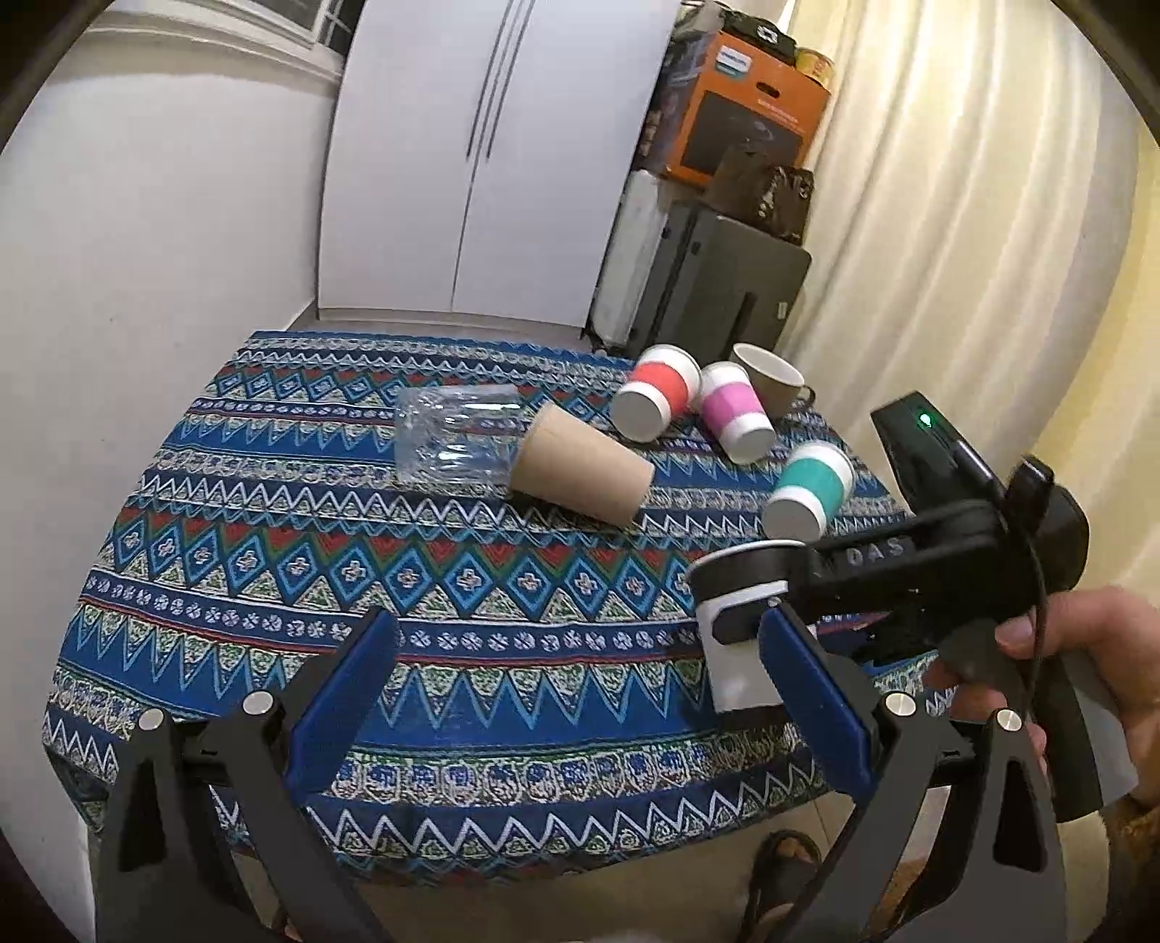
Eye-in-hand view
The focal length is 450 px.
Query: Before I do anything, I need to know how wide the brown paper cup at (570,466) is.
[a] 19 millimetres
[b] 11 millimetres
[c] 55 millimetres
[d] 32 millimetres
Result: c
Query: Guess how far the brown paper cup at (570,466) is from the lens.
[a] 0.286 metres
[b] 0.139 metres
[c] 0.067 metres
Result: a
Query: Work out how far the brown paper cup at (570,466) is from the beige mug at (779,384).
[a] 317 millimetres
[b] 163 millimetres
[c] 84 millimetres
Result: a
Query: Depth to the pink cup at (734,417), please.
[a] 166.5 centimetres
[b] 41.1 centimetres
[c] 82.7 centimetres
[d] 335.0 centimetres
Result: b
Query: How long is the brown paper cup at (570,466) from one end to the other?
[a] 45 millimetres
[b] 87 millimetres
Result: b
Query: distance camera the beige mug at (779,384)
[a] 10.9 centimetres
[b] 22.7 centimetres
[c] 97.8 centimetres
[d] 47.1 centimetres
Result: d
